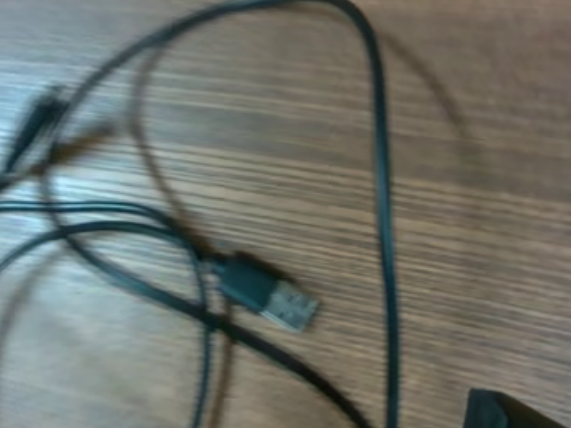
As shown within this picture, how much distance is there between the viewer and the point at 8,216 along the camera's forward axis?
184 millimetres

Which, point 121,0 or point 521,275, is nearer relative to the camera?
point 521,275

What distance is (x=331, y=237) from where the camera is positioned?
6.73 inches

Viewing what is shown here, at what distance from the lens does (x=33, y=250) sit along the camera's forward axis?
0.181m

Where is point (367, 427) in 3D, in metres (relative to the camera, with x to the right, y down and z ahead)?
(0.024, 0.064, 0.163)

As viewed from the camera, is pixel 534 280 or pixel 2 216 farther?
pixel 2 216

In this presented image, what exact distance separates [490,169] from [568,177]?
0.021m

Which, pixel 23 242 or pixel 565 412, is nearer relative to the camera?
pixel 565 412

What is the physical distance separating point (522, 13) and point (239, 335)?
134 mm

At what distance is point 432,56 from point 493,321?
0.274 feet

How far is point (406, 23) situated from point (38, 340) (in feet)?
0.538

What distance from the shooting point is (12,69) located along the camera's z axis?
191mm

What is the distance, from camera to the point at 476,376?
16.2cm

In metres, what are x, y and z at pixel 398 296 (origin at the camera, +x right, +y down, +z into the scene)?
(0.034, 0.025, 0.167)

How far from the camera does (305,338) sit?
16.8 centimetres

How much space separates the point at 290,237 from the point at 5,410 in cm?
11.8

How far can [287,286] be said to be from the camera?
166 mm

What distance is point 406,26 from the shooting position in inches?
6.96

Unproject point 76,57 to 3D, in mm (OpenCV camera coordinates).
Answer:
(-78, -58, 189)

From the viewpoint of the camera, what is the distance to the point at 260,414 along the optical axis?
0.166 meters
